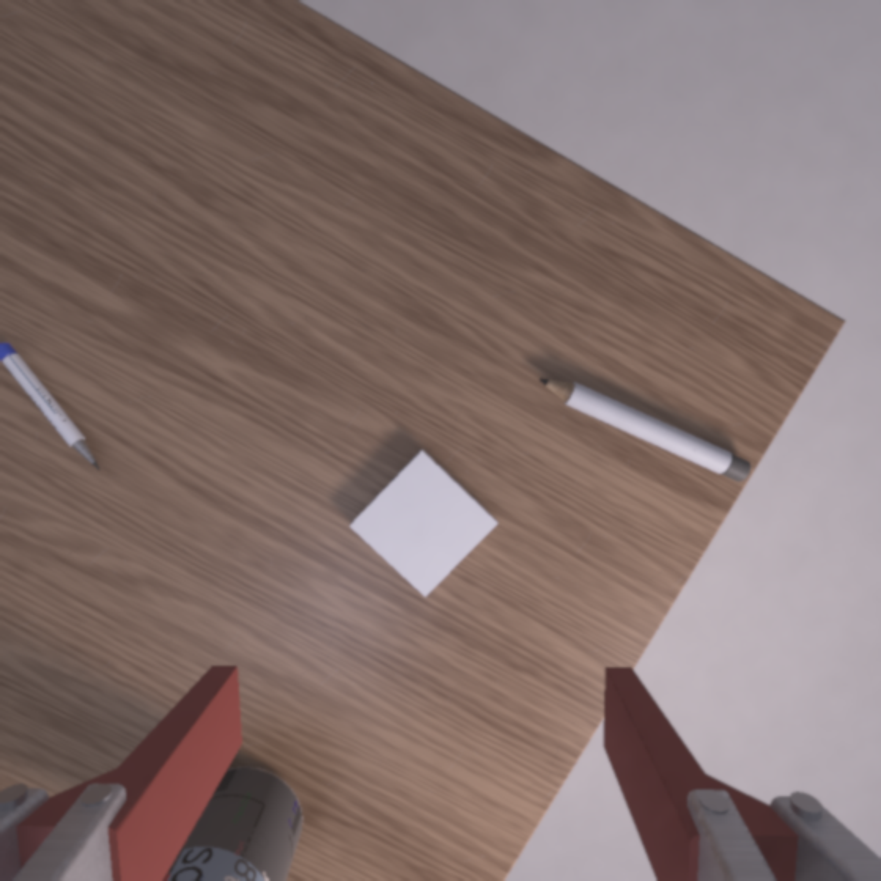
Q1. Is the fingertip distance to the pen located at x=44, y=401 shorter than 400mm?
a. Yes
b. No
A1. a

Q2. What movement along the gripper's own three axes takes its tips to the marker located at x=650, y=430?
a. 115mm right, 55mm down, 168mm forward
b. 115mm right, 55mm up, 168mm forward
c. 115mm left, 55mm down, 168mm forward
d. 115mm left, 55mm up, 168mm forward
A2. b

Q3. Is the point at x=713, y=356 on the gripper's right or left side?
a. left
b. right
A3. b

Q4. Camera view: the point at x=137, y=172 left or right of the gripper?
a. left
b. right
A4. a

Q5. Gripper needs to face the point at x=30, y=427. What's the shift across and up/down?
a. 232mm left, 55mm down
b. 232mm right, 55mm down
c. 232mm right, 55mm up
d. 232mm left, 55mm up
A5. d

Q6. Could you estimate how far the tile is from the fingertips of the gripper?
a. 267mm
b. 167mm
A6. b

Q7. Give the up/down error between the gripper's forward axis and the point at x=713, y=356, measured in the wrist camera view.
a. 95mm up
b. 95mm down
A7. a

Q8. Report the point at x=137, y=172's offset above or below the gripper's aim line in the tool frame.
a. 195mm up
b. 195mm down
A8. a

